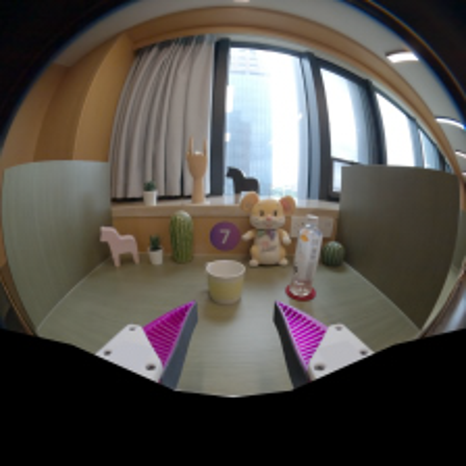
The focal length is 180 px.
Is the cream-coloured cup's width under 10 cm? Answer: yes
